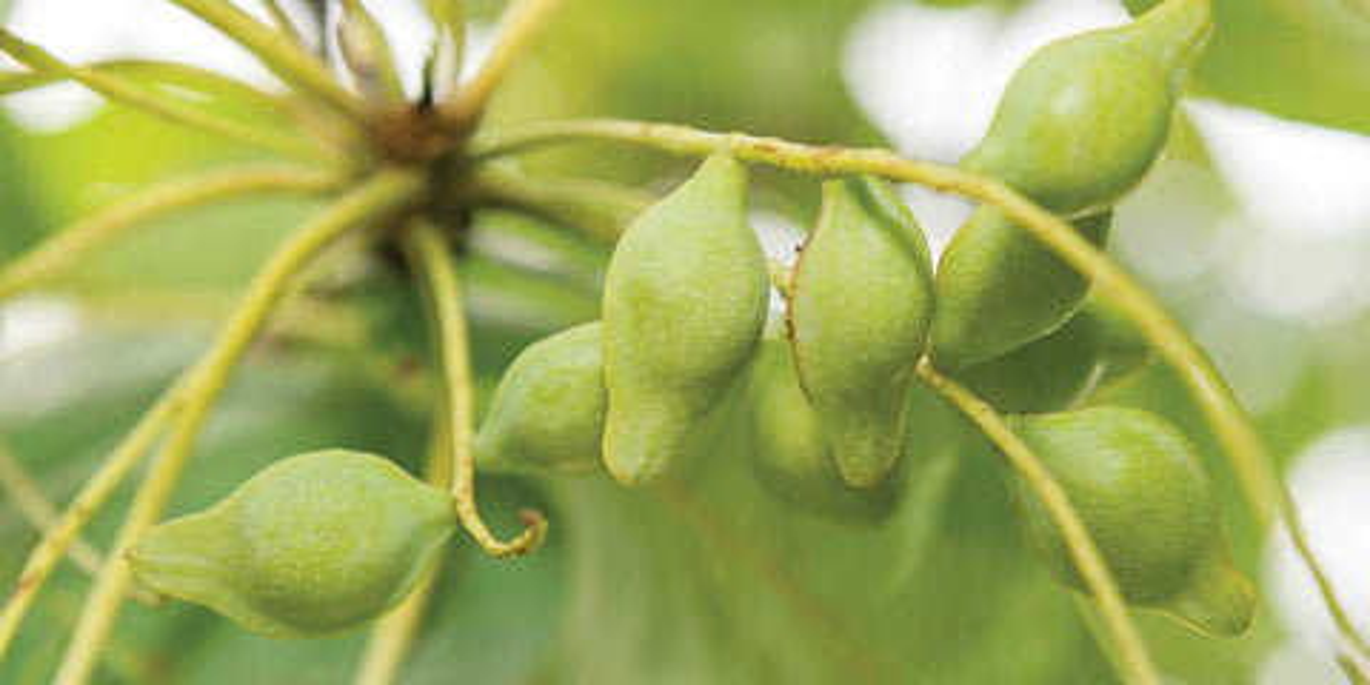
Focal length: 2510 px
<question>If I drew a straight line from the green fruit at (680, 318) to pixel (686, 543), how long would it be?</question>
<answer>6.1 cm</answer>
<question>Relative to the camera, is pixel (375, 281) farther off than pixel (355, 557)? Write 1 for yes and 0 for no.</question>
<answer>1</answer>
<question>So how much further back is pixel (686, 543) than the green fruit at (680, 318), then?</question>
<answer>Pixel (686, 543) is farther by 5.9 cm.</answer>
